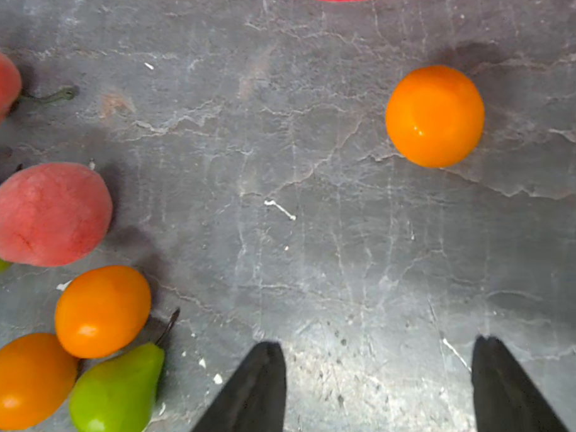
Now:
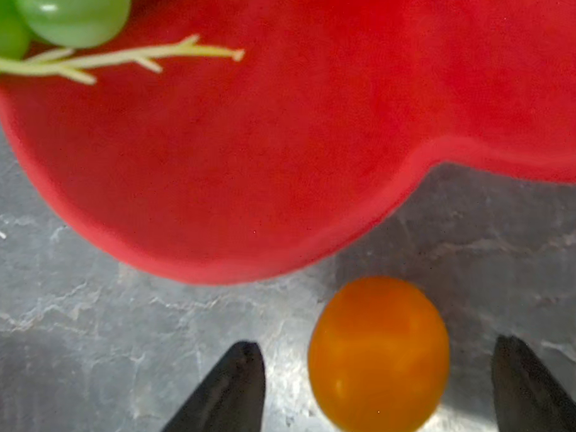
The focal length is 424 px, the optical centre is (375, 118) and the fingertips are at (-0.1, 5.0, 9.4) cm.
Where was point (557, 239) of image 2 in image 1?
[565, 57]
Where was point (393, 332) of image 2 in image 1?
[449, 90]
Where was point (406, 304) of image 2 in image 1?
[458, 80]
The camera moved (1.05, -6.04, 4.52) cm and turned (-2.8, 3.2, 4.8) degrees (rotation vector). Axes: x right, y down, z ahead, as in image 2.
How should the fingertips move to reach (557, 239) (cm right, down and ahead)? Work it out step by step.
In image 1: (565, 57)
Lens distortion: small
Corrected for the turn = (565, 57) rotated by (2.8, -3.2, -4.8) degrees = (532, 23)
Shift in y = 23 − 239 = -216 px
Pixels from centre = 23 − 118 = -95 px
Depth = (focal length × move down − pixels from centre × move ahead) ÷ shift = (424 × (-6.04) − (-95) × 4.52) ÷ (-216) = (-2560.96 − (-429.4)) ÷ (-216) = -2131.56 ÷ (-216) = 9.9 cm
Right of the camera ≈ 4.2 cm
Down from the camera ≈ 2.6 cm
Offset = (right, down, depth) − fingertips = (4.2, 2.6, 9.9) − (-0.1, 5.0, 9.4) = (4.3, -2.4, 0.5) cm
If I closed now, would that point be between the fingertips? no
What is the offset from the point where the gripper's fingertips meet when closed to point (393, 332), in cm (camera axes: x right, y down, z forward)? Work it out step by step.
In image 1: (449, 90)
Lens distortion: small
Corrected for the turn = (449, 90) rotated by (2.8, -3.2, -4.8) degrees = (422, 64)
Shift in y = 64 − 332 = -268 px
Pixels from centre = 64 − 118 = -54 px
Depth = (focal length × move down − pixels from centre × move ahead) ÷ shift = (424 × (-6.04) − (-54) × 4.52) ÷ (-268) = (-2560.96 − (-244.08)) ÷ (-268) = -2316.88 ÷ (-268) = 8.6 cm
Right of the camera ≈ 0.4 cm
Down from the camera ≈ 4.1 cm
Offset = (right, down, depth) − fingertips = (0.4, 4.1, 8.6) − (-0.1, 5.0, 9.4) = (0.5, -0.9, -0.8) cm
If I closed now, would that point be between the fingertips? maybe
